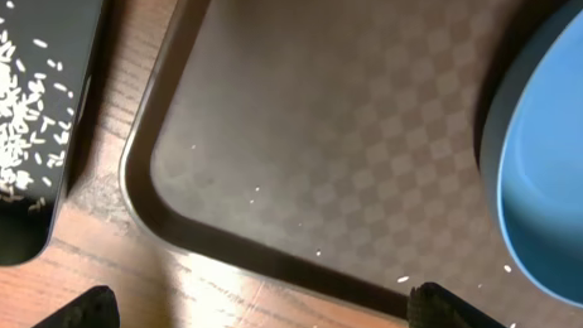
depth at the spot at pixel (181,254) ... 24.8 centimeters
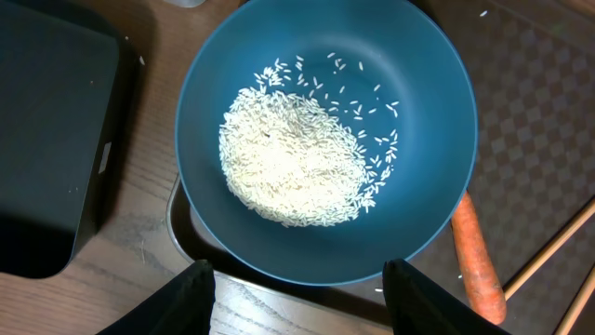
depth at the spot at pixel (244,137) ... 23.3 centimeters
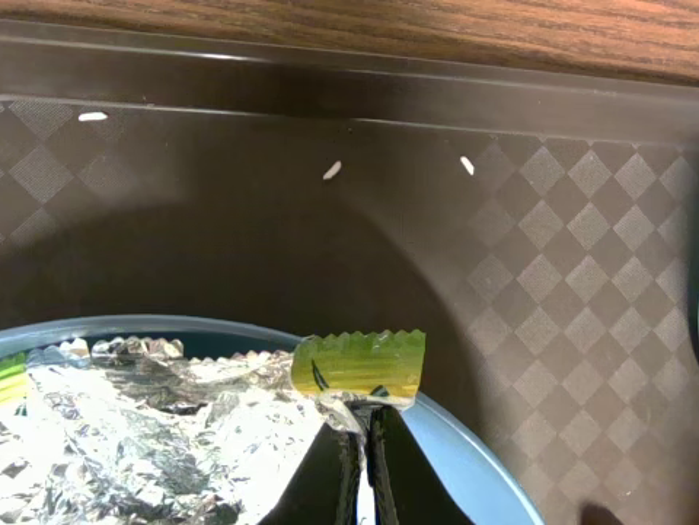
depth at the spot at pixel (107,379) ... 10.6 centimeters
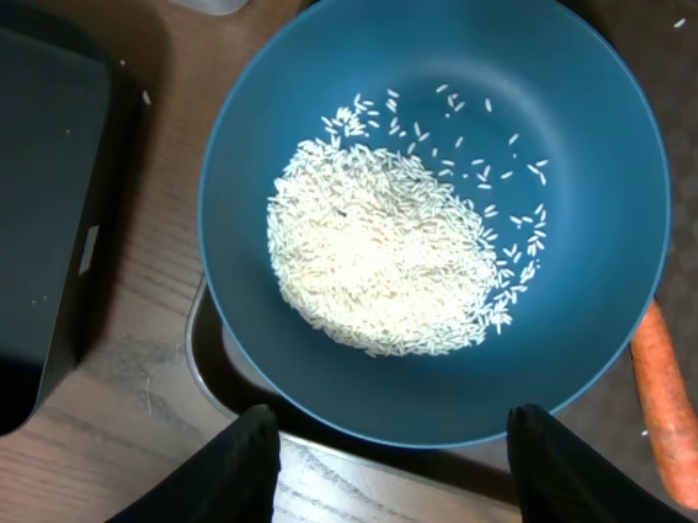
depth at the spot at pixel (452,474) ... 26.6 centimeters
